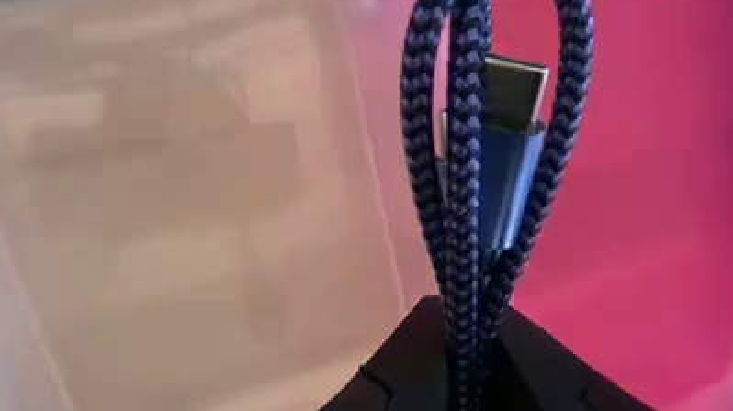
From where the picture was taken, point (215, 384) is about 8.1 in away.
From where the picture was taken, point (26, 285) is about 7.1 in away.
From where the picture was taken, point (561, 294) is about 9.8 in away.
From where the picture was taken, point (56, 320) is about 7.2 in away.
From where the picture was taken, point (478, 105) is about 3.1 in away.
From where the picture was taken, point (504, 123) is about 3.2 in away.
